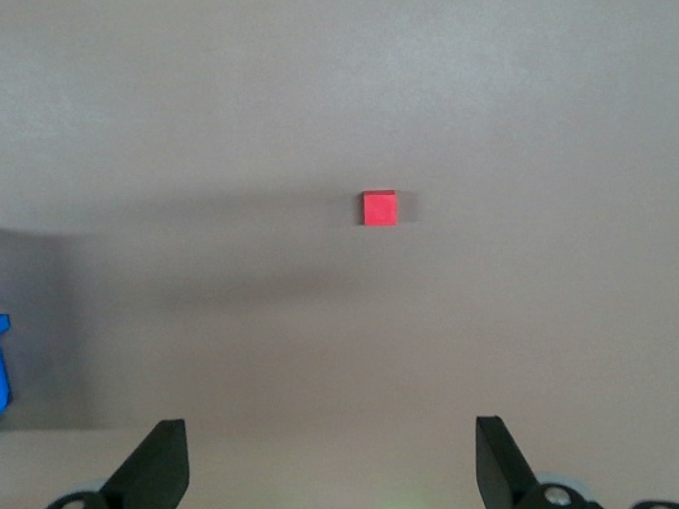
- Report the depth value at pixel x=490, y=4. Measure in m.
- 0.509 metres.
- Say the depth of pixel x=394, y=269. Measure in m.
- 0.592 metres.
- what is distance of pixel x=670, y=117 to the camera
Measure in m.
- 0.531 metres.
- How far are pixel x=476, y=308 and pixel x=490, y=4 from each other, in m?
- 0.346 metres.
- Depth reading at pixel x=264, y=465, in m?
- 0.669 metres.
